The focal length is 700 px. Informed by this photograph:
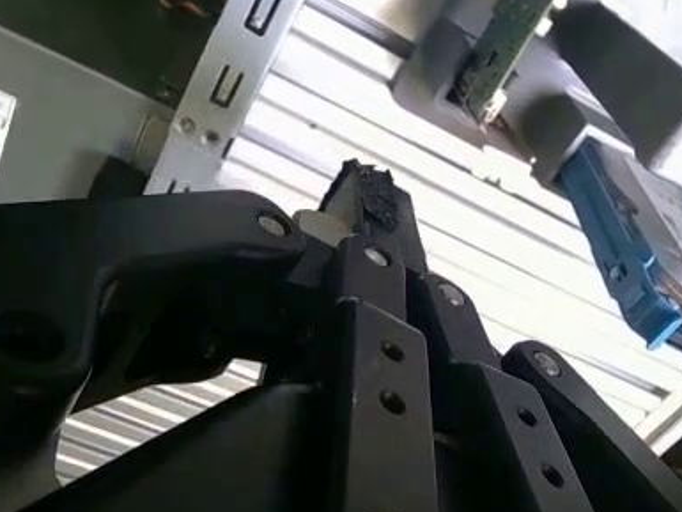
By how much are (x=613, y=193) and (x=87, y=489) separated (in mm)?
281

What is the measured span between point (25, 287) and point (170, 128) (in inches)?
4.76

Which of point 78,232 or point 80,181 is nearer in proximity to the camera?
point 78,232

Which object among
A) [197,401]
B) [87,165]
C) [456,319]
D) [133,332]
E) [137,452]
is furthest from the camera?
[197,401]

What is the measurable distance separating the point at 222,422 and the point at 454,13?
0.978 feet

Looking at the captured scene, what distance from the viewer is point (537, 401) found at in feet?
0.323

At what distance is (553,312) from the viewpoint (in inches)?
17.30

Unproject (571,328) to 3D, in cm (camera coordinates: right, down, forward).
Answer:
(14.7, 4.6, 44.7)

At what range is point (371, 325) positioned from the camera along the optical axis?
0.094 m

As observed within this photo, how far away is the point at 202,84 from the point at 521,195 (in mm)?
253

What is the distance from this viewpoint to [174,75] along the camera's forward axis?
0.714 ft

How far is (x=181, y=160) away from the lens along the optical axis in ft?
0.636

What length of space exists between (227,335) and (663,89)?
0.198 m

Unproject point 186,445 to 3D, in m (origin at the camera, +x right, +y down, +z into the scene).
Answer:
(-0.016, 0.019, 0.072)

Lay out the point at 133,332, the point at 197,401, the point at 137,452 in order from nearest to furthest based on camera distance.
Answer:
1. the point at 137,452
2. the point at 133,332
3. the point at 197,401

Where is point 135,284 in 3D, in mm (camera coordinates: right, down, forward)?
(-26, 4, 88)

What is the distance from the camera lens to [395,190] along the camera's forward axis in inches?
6.08

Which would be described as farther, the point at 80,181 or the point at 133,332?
the point at 80,181

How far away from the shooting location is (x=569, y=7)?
32.9 cm

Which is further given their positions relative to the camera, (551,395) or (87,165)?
(87,165)

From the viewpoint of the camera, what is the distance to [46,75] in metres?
0.196

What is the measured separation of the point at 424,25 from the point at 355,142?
0.071 meters

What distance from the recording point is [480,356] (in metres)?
0.109
